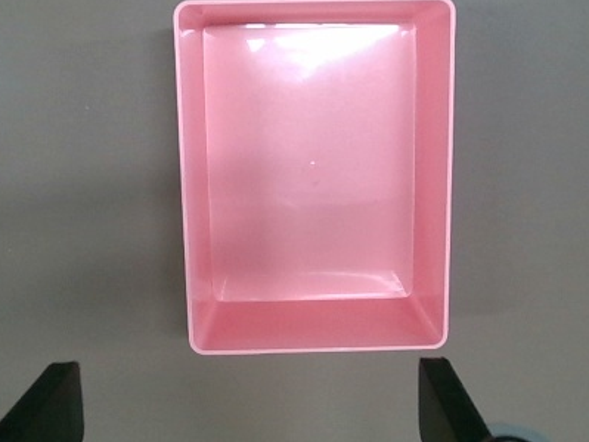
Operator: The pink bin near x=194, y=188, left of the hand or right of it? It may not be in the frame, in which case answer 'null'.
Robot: left
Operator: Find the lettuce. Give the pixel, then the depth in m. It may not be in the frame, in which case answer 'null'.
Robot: null
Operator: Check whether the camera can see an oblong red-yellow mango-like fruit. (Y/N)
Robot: N
